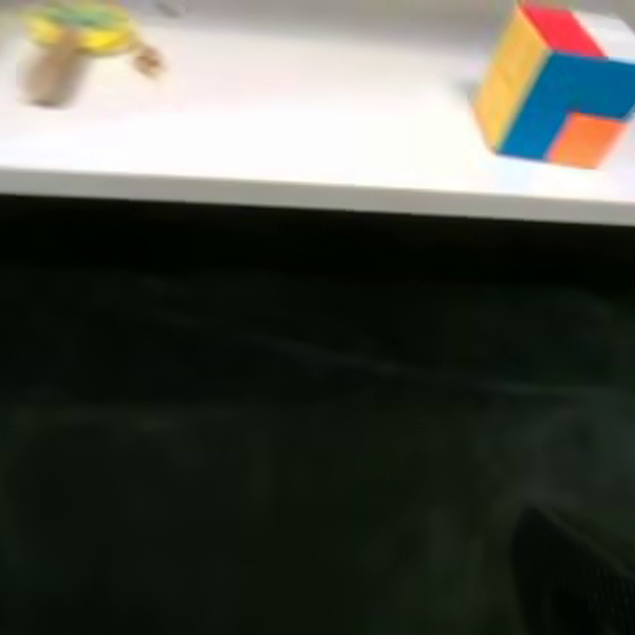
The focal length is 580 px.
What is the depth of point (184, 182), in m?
0.227
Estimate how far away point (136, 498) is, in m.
0.230
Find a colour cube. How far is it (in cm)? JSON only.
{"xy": [577, 67], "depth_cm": 22.3}
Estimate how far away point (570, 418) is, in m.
0.281
